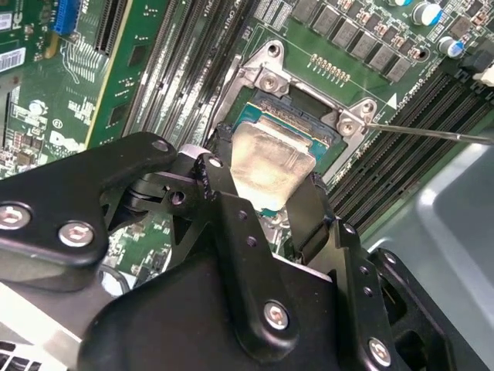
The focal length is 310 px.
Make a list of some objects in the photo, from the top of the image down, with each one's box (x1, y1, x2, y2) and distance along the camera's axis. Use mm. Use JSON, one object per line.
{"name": "blue connector", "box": [53, 0, 80, 35], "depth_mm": 127}
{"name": "green motherboard", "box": [0, 0, 494, 284], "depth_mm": 149}
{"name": "cylindrical capacitor", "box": [411, 2, 442, 26], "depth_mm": 123}
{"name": "cylindrical capacitor", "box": [438, 36, 465, 59], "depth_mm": 132}
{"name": "metal CPU socket bracket", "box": [212, 39, 377, 182], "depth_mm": 140}
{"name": "gray metal panel", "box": [364, 145, 494, 369], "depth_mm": 161}

